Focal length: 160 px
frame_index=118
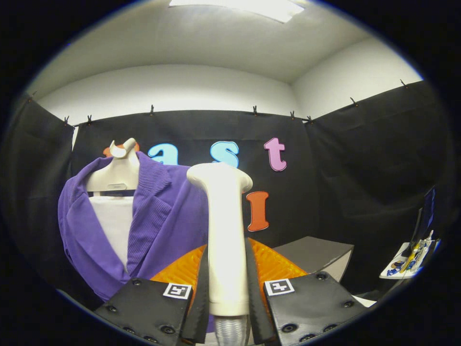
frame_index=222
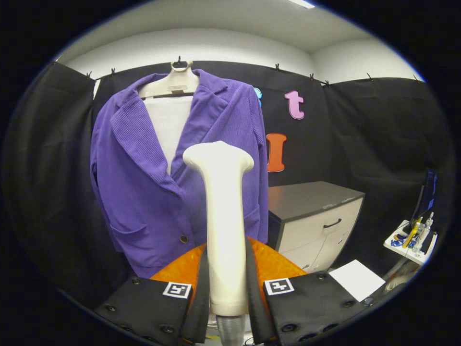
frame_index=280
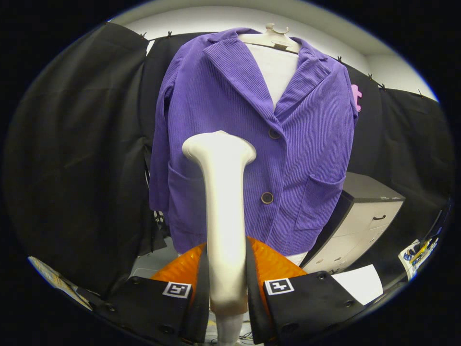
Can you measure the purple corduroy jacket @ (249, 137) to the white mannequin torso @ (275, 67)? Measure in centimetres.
19
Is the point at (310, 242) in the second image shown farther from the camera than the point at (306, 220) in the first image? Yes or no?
No.
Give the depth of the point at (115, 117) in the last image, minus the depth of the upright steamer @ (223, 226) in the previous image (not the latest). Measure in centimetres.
55
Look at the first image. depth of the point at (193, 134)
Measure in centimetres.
105
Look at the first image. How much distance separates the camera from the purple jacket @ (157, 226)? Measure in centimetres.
27
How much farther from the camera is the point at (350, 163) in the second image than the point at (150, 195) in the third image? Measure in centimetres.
68
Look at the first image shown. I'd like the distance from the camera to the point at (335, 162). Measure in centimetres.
113
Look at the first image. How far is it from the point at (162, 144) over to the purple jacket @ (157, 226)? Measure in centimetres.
84
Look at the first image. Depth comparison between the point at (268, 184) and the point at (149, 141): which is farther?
point at (268, 184)
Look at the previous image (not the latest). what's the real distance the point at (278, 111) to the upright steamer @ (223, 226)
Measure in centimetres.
118
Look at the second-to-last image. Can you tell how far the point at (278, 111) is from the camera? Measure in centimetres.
107
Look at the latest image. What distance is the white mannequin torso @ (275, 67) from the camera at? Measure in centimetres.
24
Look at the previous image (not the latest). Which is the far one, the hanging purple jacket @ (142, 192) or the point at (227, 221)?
hanging purple jacket @ (142, 192)
